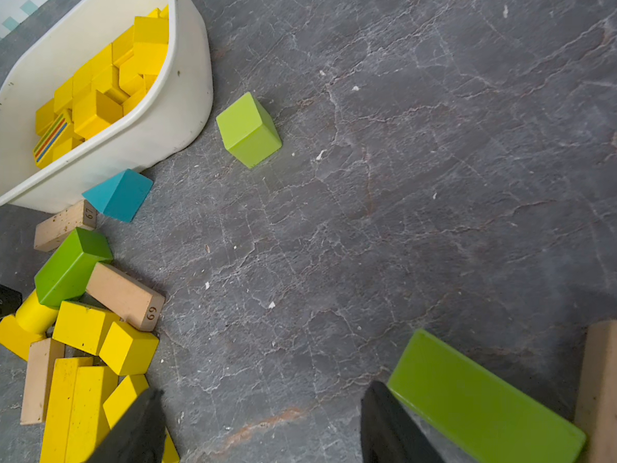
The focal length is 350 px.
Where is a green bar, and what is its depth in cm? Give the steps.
Position in the image: (484, 427)
Endpoints: (463, 450), (506, 382)
Apparent size = √((506 − 463)² + (450 − 382)²) = 80 px
Actual size ≈ 2.8 cm
Depth = focal length × actual size / apparent size = 350 × 2.8 / 80 = 12.2 cm
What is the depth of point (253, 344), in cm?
21.5
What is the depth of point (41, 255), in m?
0.364
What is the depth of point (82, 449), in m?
0.240
